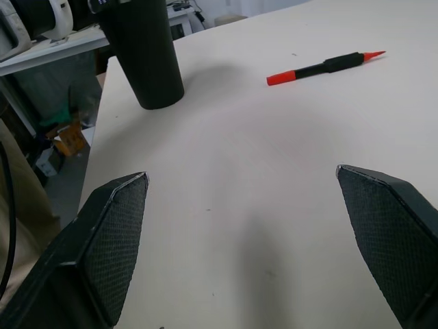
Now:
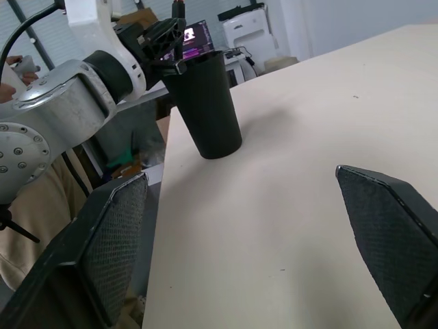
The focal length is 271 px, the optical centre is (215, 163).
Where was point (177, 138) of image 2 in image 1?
[114, 88]
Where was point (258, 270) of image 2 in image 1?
[191, 214]
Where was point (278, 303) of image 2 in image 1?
[208, 243]
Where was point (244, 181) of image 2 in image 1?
[183, 131]
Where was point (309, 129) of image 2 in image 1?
[251, 82]
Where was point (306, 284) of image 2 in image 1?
[236, 224]
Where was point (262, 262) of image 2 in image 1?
[196, 206]
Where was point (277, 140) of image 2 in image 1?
[219, 92]
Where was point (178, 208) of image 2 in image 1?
[112, 159]
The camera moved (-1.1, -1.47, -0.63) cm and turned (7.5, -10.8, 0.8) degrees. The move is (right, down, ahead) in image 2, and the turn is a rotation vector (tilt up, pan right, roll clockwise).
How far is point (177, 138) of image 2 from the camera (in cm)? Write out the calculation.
Match in image 1: (114, 88)
Lens distortion: small
Without the rotation = (114, 88) rotated by (-7.5, 10.8, -0.8) degrees = (170, 129)
Disparity in y = 129 - 138 = -9 px, too small to triangulate
Estimated depth ≈ 46.5 cm
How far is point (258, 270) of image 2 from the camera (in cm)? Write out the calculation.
Match in image 1: (191, 214)
Lens distortion: small
Without the rotation = (191, 214) rotated by (-7.5, 10.8, -0.8) degrees = (243, 252)
Disparity in y = 252 - 270 = -18 px
Pixels from centre = 252 - 163 = 89 px
Depth = (focal length * move down - pixels from centre * move ahead) / disparity = (271 * (-1.47) - 89 * (-0.63)) / (-18) = (-398.37 - (-56.07)) / (-18) = -342.3 / (-18) = 19.0 cm
